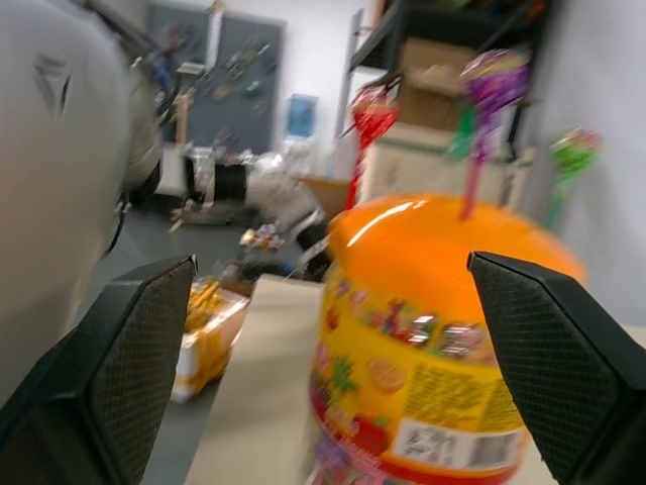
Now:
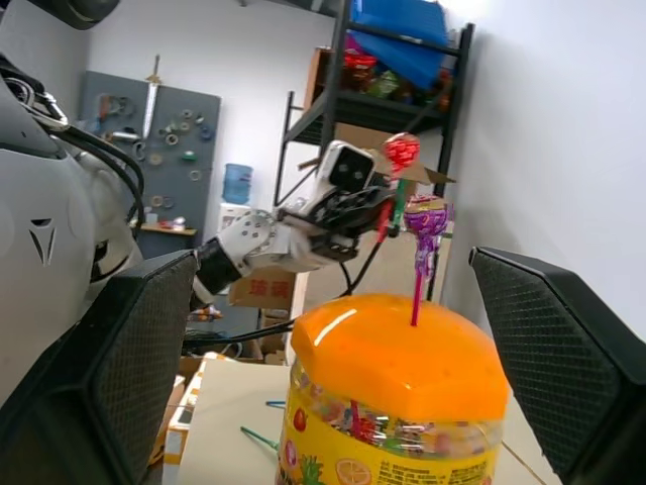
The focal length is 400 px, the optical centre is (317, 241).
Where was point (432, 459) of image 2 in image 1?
[474, 364]
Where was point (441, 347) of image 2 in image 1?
[496, 244]
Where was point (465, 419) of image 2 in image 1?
hidden
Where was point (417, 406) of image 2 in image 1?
[461, 305]
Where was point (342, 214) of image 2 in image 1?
moved
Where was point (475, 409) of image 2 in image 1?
hidden
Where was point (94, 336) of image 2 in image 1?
on the gripper
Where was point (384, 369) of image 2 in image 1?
[425, 263]
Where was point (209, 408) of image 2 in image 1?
[262, 321]
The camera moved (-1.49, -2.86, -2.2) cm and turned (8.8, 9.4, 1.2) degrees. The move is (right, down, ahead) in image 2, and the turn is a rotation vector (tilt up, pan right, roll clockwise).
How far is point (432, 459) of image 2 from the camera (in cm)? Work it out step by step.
Same point in image 1: (474, 364)
Lens distortion: small
Corrected for the turn = (474, 364) rotated by (-8.8, -9.4, -1.2) degrees = (412, 424)
Parallax in y = 424 - 459 = -35 px
Pixels from centre = 424 - 241 = 183 px
Depth = (focal length × move down - pixels from centre × move ahead) / parallax = (400 × (-2.86) - 183 × (-2.2)) / (-35) = (-1144 - (-402.6)) / (-35) = -741.4 / (-35) = 21.2 cm
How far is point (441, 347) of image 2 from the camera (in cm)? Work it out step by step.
Same point in image 1: (496, 244)
Lens distortion: small
Corrected for the turn = (496, 244) rotated by (-8.8, -9.4, -1.2) degrees = (424, 301)
Parallax in y = 301 - 347 = -46 px
Pixels from centre = 301 - 241 = 60 px
Depth = (focal length × move down - pixels from centre × move ahead) / parallax = (400 × (-2.86) - 60 × (-2.2)) / (-46) = (-1144 - (-132)) / (-46) = -1012 / (-46) = 22.0 cm
